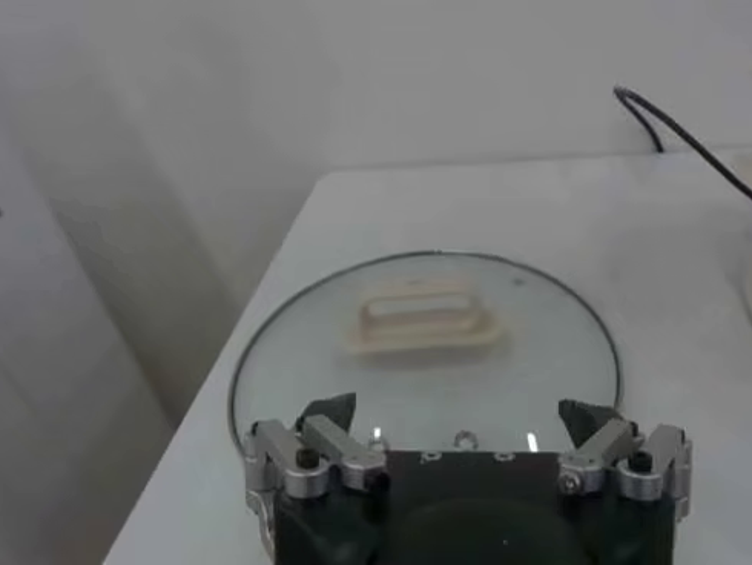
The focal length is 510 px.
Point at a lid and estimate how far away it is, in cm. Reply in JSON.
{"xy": [455, 337], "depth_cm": 34.8}
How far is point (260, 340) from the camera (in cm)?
40.6
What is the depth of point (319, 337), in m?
0.403
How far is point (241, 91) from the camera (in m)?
0.622
